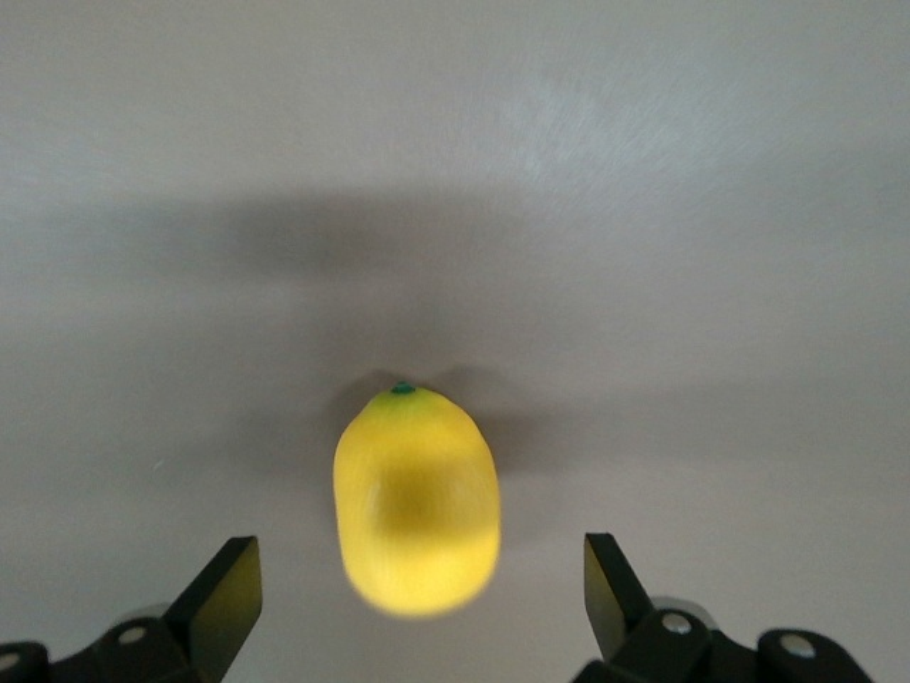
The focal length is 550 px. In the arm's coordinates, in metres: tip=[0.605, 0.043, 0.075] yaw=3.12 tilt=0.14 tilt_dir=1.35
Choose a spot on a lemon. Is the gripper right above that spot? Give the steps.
Lemon: pixel (415, 473)
Spot straight below the gripper: (427, 505)
Error right in the picture ≈ -0.003 m
Error up in the picture ≈ 0.010 m
Picture right, in the arm's axes = (cos(yaw), sin(yaw)) = (cos(3.12), sin(3.12)) = (-1.000, 0.022)
Picture up, in the arm's axes = (-sin(yaw), cos(yaw)) = (-0.022, -1.000)
Move = error right * picture right + error up * picture up = -0.003 * (-1.000, 0.022) + 0.010 * (-0.022, -1.000) = (0.003, -0.010) m
Target = tip + move = (0.605, 0.043) + (0.003, -0.010) = (0.608, 0.033) m
Distance to move = sqrt(0.003^2 + (-0.010)^2) = 0.010 m
Lined up (within 0.02 m)? 0.010 < 0.02, so yes
